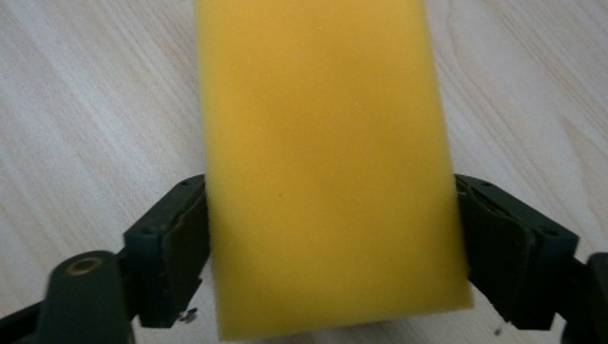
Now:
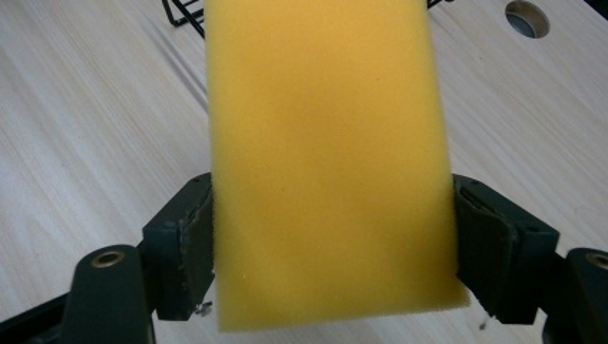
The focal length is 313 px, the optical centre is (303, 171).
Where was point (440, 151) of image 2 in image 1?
moved
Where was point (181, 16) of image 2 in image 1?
out of view
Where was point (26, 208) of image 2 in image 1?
out of view
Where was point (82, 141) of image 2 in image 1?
out of view
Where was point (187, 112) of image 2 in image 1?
out of view
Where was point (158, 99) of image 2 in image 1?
out of view
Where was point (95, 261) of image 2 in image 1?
on the gripper
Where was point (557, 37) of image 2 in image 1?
out of view
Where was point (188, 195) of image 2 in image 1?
on the gripper
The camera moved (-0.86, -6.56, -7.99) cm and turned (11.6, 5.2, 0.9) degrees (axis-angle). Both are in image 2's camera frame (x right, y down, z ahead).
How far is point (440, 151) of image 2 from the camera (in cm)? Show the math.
Same point in image 1: it moved, so can't triangulate
Estimated depth: about 8.8 cm
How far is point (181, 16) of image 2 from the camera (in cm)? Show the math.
Same point in image 1: out of view, so can't triangulate
Estimated depth: about 25.6 cm
